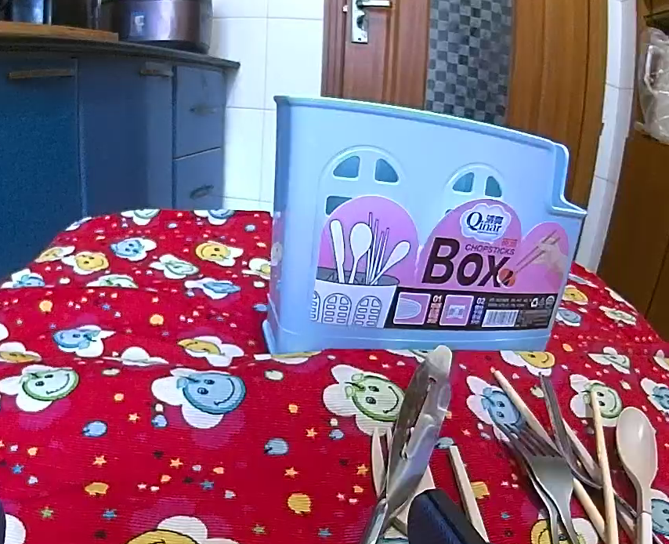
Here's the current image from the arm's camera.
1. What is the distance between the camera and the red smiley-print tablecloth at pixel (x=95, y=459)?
About 15.8 centimetres.
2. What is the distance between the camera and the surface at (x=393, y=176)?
About 23.1 centimetres.
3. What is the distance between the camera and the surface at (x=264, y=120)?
About 145.1 centimetres.
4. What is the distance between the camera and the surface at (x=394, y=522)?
About 15.6 centimetres.
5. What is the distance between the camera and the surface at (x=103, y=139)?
About 78.6 centimetres.
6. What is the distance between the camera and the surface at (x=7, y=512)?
About 12.2 centimetres.
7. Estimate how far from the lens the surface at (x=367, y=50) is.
Estimated at 132.3 centimetres.
